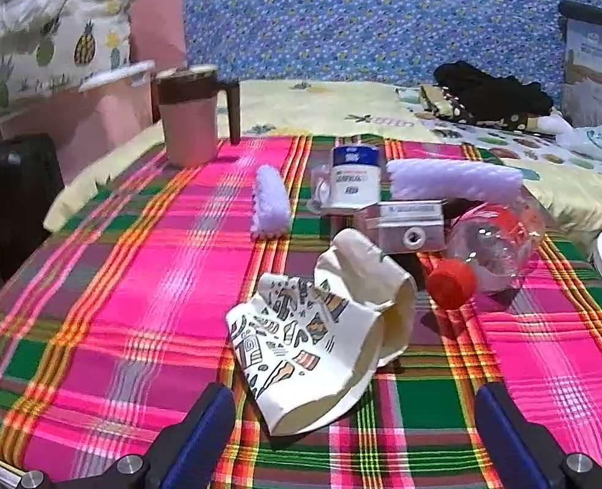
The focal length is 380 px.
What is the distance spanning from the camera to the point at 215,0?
129.3 centimetres

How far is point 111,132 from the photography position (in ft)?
3.217

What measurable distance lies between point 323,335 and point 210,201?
0.257 meters

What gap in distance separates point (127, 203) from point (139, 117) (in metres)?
0.841

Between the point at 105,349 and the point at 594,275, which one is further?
the point at 594,275

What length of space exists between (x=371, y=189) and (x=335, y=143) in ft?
0.866

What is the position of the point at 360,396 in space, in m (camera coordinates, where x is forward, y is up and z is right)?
(0.181, -0.078, 0.030)

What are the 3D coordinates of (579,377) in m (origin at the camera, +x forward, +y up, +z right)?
(0.184, -0.084, 0.181)

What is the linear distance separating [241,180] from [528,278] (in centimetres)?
33.5

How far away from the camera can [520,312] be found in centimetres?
24.3

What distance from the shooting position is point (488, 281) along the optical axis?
9.32 inches

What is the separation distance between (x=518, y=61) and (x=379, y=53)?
0.592m

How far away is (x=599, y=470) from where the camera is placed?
0.051 metres

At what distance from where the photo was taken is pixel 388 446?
16.4cm

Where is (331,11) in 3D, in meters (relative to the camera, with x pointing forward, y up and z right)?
(1.282, 0.927, 0.084)

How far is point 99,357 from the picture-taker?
0.218 m

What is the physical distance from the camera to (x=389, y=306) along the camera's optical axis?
0.628ft

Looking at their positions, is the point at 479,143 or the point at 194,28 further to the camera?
the point at 194,28

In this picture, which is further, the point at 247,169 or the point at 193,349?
the point at 247,169

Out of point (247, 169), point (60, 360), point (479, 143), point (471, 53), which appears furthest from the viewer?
point (471, 53)

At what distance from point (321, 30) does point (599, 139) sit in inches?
43.03

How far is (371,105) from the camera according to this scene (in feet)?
3.889

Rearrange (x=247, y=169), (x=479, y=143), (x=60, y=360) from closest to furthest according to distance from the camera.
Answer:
(x=60, y=360), (x=247, y=169), (x=479, y=143)
